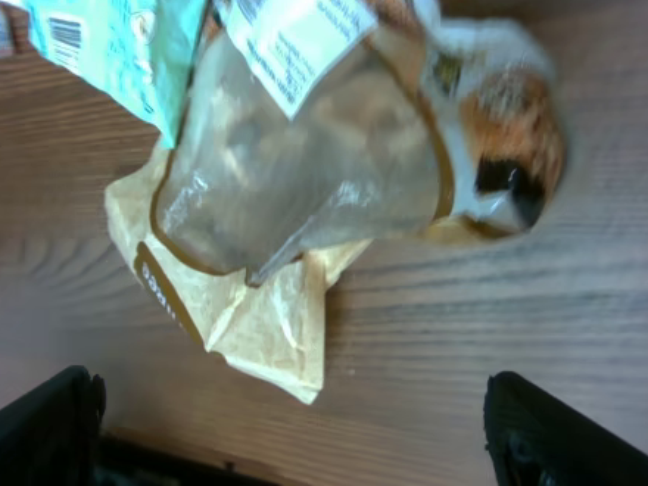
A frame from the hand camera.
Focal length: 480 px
Before grasping the white barcode label seen at <67, 27>, what lateral and vertical alignment move is needed?
Answer: Left by 9.6 centimeters, then up by 6.2 centimeters
Please give the three-axis offset from the jaws to the teal packet.
Answer: Left by 6.9 centimeters, then up by 6.9 centimeters, then forward by 11.7 centimeters
If the hand keeps moving straight where it points, how far until the fingertips are level with the white barcode label seen at <67, 27>?
Answer: About 13.4 centimeters
